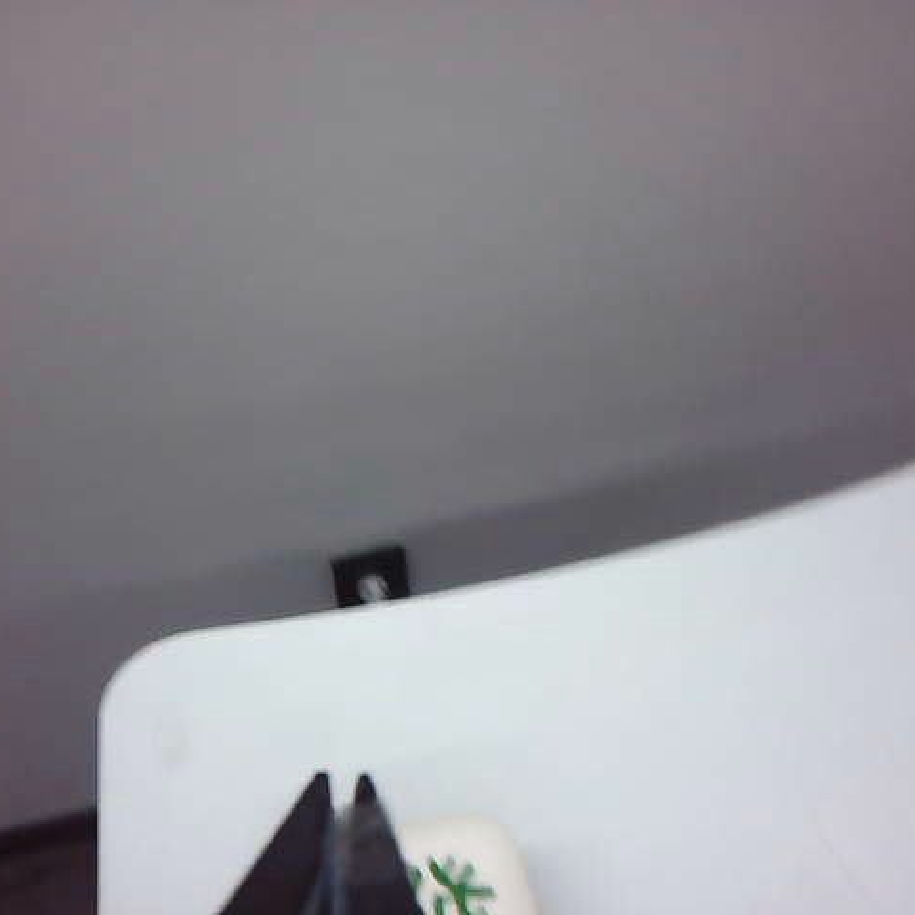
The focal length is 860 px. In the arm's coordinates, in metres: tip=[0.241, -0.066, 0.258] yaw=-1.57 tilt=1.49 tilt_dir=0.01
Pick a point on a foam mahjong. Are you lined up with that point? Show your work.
Foam mahjong: at (454, 883)
Where the gripper would land if it went straight down: below the picture
Error right in the picture ≈ -0.005 m
Error up in the picture ≈ 0.142 m
Picture right, in the arm's axes = (cos(yaw), sin(yaw)) = (cos(-1.57), sin(-1.57)) = (0.001, -1.000)
Picture up, in the arm's axes = (-sin(yaw), cos(yaw)) = (1.000, 0.001)
Move = error right × picture right + error up × picture up = -0.005 × (0.001, -1.000) + 0.142 × (1.000, 0.001) = (0.142, 0.005) m
Target = tip + move = (0.241, -0.066) + (0.142, 0.005) = (0.383, -0.061) m
Length of the move = √(0.142² + 0.005²) = 0.142 m
Lined up (within 0.02 m)? 0.142 ≥ 0.02, so no
